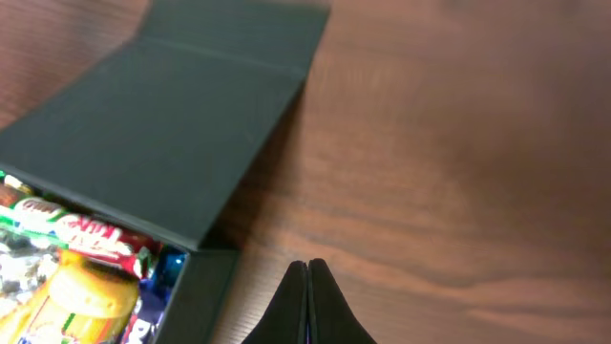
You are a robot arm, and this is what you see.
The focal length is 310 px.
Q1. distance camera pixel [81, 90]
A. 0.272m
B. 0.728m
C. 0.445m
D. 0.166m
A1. A

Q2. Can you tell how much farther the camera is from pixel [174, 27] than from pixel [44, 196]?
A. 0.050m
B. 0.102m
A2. B

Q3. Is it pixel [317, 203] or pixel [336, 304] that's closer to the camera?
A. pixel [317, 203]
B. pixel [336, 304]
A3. B

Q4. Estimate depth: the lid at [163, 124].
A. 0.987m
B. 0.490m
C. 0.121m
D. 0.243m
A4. D

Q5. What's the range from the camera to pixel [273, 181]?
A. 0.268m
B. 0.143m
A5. A

